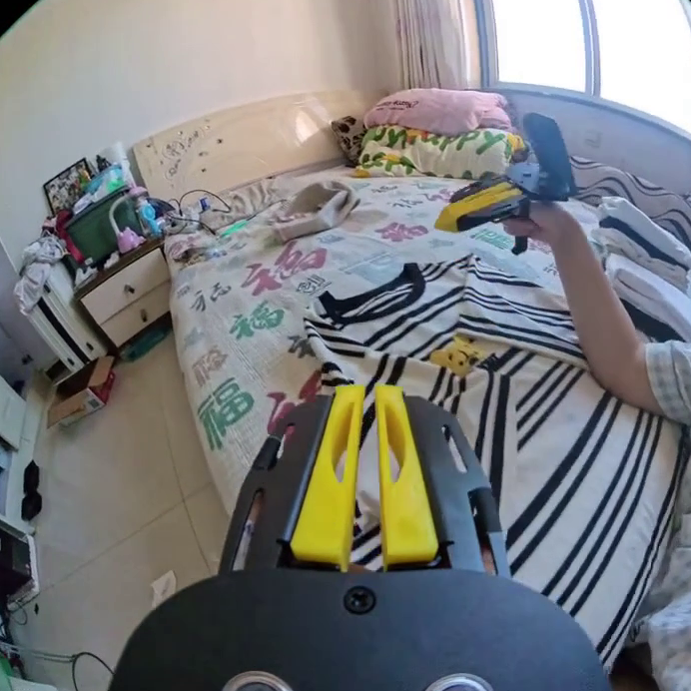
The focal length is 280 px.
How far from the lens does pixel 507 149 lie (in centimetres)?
100.2

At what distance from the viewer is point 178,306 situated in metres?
0.680

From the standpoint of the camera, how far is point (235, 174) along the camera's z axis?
1582 millimetres

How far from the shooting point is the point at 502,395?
0.292m

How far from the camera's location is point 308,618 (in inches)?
1.42

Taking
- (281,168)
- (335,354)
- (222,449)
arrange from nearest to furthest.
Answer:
(222,449)
(335,354)
(281,168)

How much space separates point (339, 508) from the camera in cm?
6.6

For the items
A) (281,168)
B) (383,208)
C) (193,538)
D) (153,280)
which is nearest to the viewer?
(193,538)

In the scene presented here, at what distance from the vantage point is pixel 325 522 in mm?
62

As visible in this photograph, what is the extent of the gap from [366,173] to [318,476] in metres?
1.562

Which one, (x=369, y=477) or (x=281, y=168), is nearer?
(x=369, y=477)

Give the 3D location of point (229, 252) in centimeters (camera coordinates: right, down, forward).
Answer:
(-36.6, -29.7, 82.3)

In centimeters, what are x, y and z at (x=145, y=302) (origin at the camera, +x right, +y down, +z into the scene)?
(-105.3, -25.3, 126.6)

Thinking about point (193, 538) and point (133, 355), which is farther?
point (133, 355)

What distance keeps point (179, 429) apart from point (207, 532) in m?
0.431

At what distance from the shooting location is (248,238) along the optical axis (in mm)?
895

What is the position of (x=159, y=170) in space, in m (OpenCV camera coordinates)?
(-1.142, -1.093, 1.323)

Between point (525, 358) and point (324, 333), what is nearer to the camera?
point (525, 358)

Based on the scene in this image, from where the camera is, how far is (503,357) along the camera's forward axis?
336 millimetres

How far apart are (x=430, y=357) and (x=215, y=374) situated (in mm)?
333

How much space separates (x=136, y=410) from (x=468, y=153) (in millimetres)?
1945

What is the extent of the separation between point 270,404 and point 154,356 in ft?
4.369

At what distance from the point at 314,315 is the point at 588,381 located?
42.6 centimetres
